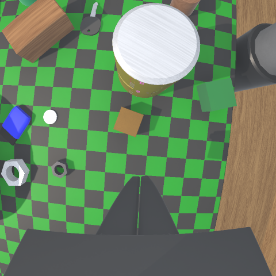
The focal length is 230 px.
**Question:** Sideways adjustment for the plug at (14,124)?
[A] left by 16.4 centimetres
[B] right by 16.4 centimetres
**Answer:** [A] left by 16.4 centimetres

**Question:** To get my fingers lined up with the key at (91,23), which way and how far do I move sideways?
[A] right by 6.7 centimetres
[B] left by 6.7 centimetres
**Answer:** [B] left by 6.7 centimetres

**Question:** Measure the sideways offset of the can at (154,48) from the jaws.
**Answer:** right by 1.1 centimetres

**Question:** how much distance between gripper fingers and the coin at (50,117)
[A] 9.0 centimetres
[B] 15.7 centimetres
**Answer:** [B] 15.7 centimetres

